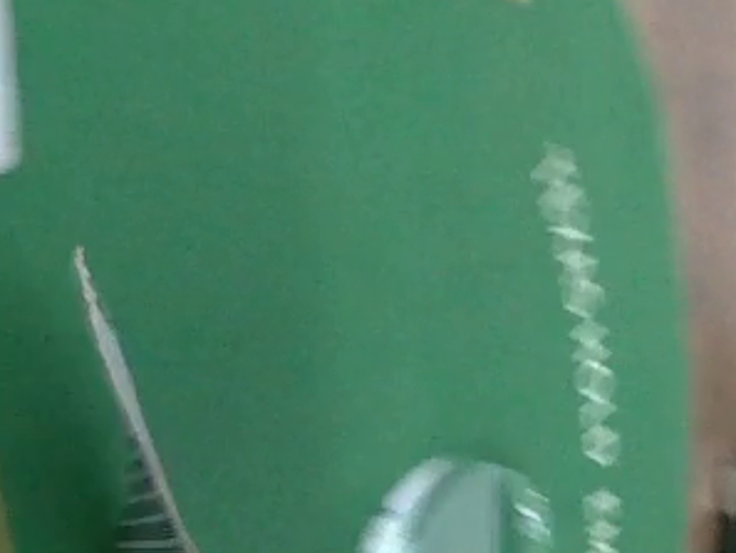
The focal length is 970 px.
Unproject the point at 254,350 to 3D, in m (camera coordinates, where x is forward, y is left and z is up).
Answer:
(0.174, 0.021, -0.013)

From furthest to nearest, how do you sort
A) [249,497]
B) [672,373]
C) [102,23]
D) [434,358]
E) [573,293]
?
[672,373] > [573,293] > [434,358] > [249,497] > [102,23]

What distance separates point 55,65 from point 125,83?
13mm

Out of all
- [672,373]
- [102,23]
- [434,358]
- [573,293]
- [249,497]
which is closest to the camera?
[102,23]

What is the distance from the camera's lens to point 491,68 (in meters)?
0.220

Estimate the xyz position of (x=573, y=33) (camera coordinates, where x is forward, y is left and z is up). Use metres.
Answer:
(0.243, -0.047, 0.056)

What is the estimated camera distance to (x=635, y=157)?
27.0cm

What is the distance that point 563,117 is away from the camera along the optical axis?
24.3 cm

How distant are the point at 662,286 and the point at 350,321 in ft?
0.414

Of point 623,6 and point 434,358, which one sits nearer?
point 434,358

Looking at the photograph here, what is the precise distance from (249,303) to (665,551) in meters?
0.187

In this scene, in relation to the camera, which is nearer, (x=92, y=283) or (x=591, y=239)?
(x=92, y=283)

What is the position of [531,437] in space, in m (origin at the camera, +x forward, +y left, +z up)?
(0.243, -0.039, -0.040)

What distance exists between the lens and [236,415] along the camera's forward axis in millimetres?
171

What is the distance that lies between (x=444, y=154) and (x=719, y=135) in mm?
133

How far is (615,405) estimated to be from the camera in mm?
273

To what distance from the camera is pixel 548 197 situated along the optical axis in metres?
0.241

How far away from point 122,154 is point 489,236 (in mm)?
98

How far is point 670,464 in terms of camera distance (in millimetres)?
300

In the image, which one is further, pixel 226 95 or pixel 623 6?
pixel 623 6

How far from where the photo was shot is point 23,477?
14.0cm

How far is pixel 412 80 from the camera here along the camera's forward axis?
202 millimetres

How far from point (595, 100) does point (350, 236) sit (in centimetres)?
9.2
